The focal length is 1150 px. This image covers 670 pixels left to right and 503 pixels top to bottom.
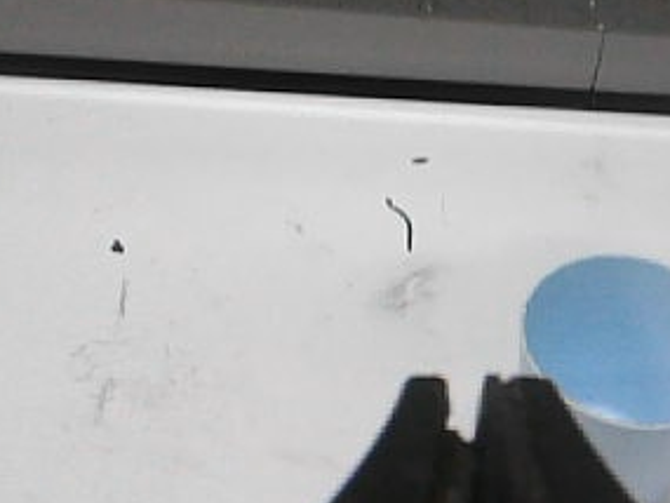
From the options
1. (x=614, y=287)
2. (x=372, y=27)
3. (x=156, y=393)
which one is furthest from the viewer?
(x=372, y=27)

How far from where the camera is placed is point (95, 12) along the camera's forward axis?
0.575 m

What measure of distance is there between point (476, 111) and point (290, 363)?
184 mm

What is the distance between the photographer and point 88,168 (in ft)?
1.825

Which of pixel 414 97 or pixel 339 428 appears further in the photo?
pixel 414 97

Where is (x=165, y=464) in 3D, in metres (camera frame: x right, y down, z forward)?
(-0.062, 0.079, 0.448)

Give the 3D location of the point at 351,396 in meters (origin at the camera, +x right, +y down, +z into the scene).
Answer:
(0.007, 0.058, 0.468)

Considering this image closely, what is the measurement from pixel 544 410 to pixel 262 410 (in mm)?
357

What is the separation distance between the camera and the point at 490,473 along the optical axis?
11.5 centimetres

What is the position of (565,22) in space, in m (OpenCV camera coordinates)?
(0.111, -0.112, 0.548)

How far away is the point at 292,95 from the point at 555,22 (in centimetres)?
14.0

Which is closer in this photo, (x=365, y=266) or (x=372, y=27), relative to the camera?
(x=365, y=266)

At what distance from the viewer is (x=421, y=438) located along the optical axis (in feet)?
0.362

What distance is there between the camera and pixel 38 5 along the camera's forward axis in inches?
22.61

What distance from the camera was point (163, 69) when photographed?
60.0cm

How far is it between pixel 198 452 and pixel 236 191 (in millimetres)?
142

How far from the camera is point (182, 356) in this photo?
0.482m

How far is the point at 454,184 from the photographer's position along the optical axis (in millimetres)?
552

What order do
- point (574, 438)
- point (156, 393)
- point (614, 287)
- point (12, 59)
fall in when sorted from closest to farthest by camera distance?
point (574, 438) < point (614, 287) < point (156, 393) < point (12, 59)

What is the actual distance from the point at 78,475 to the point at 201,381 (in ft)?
0.189

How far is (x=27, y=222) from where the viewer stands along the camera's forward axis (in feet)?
1.748

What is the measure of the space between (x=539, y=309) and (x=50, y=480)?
189 mm

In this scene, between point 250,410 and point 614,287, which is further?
point 250,410
